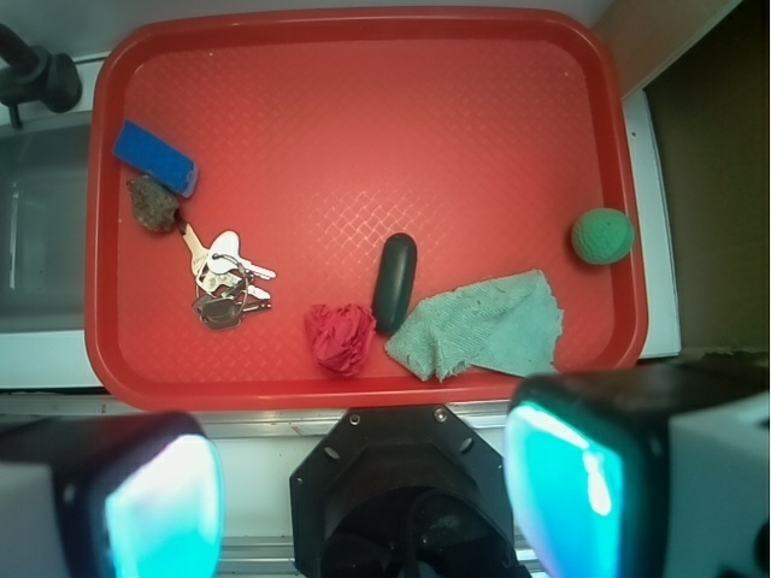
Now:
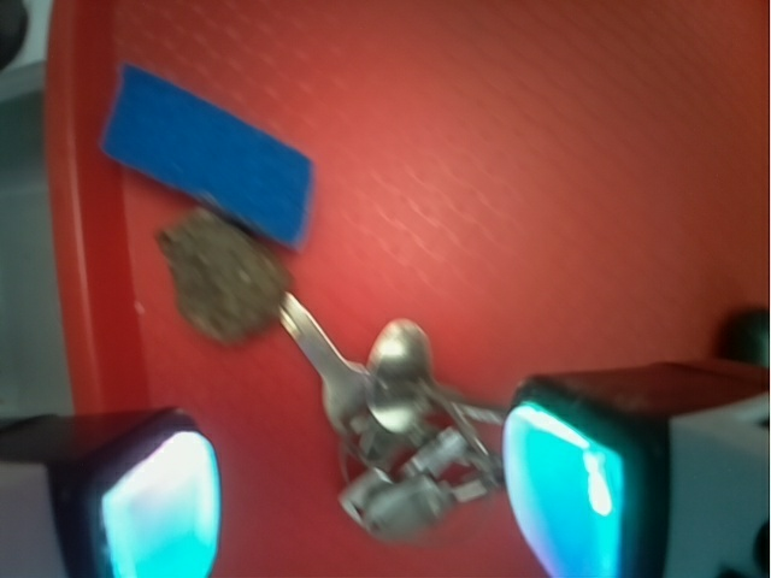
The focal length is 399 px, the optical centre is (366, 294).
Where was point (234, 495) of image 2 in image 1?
[147, 305]
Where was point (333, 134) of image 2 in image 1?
[209, 151]
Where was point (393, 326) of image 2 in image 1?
[223, 233]
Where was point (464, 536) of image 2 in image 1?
[249, 334]
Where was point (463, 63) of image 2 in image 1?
[269, 123]
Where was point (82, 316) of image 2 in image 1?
[95, 215]
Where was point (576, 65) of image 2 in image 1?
[322, 125]
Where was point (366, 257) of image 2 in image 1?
[217, 203]
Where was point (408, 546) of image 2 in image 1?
[223, 336]
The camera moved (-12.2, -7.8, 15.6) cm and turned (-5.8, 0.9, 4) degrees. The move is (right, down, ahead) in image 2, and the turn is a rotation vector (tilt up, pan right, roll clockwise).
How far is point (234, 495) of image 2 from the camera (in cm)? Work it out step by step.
Match in image 1: (147, 305)
Lens distortion: small
Without the rotation = (147, 305) rotated by (5.8, -0.9, -4) degrees = (139, 280)
Parallax in y = 280 - 495 = -215 px
Pixels from centre = 280 - 294 = -14 px
Depth = (focal length * move down - pixels from centre * move ahead) / parallax = (399 * (-7.8) - (-14) * 15.6) / (-215) = (-3112.2 - (-218.4)) / (-215) = -2893.8 / (-215) = 13.5 cm
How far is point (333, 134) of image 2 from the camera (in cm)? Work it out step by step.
Match in image 1: (209, 151)
Lens distortion: small
Without the rotation = (209, 151) rotated by (5.8, -0.9, -4) degrees = (183, 115)
Parallax in x = 183 - 333 = -150 px
Pixels from centre = 183 - 366 = -183 px
Depth = (focal length * move right - pixels from centre * move ahead) / parallax = (399 * (-12.2) - (-183) * 15.6) / (-150) = (-4867.8 - (-2854.8)) / (-150) = -2013 / (-150) = 13.4 cm
